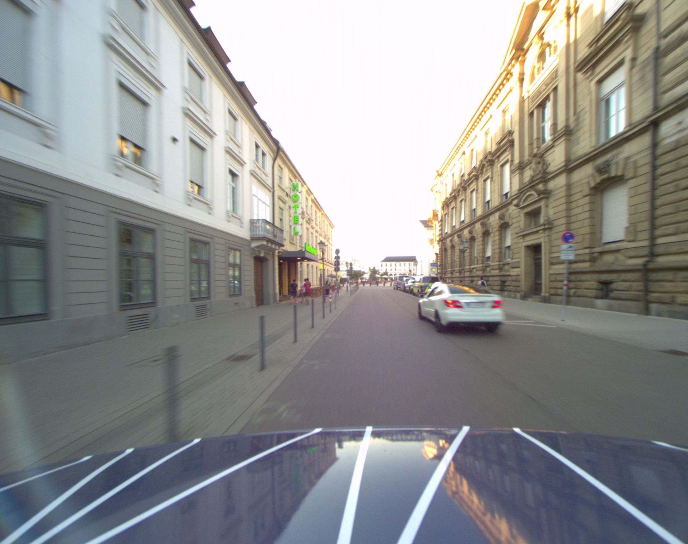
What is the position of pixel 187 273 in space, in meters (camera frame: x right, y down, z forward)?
(-5.74, 0.08, 11.29)

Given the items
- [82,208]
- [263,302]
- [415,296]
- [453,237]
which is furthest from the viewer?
[453,237]

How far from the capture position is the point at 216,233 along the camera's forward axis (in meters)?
13.3

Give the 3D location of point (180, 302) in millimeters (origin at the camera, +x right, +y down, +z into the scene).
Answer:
(-5772, 1125, 10797)

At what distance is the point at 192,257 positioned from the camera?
1277 centimetres

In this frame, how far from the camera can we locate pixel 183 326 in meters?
10.8

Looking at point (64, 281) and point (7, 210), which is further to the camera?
point (64, 281)

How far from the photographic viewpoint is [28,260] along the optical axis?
6.70 m

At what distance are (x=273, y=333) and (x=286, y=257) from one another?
497 inches

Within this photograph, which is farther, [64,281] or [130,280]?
[130,280]

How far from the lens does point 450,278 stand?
36.5 meters

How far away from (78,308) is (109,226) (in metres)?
2.24

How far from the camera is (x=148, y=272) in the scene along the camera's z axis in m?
9.52

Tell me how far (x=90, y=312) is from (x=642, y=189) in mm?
18472

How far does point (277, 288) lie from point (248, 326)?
10.4 metres

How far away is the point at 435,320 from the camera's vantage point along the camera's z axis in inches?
311

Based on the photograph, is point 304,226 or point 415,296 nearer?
point 415,296

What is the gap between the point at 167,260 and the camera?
1022 cm

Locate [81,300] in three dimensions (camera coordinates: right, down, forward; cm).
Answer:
(-612, 69, 736)

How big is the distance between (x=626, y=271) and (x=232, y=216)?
1765cm

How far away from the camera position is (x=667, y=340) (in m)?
6.60

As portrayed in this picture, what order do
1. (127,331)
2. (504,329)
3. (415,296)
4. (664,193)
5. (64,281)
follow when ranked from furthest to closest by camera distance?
1. (415,296)
2. (664,193)
3. (127,331)
4. (64,281)
5. (504,329)

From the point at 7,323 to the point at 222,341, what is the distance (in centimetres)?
390
